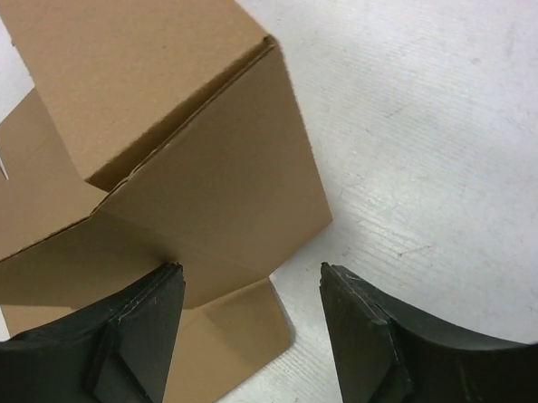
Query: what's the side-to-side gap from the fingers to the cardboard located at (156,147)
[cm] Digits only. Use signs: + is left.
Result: 2.2
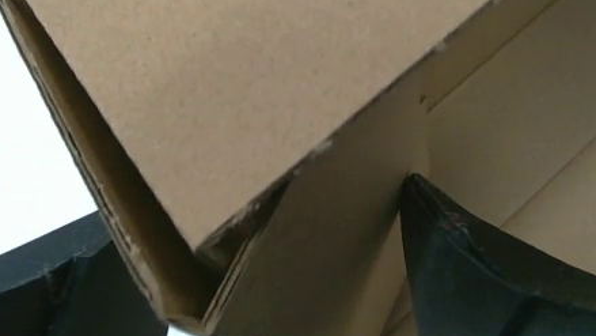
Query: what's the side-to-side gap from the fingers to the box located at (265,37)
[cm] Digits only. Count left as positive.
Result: 0.2
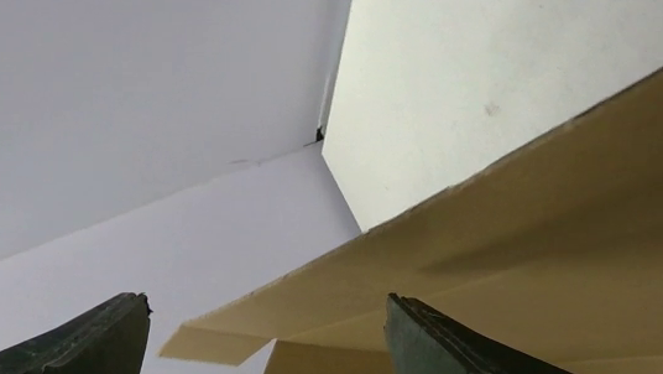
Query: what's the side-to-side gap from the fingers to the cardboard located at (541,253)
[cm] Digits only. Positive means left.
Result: -8.4
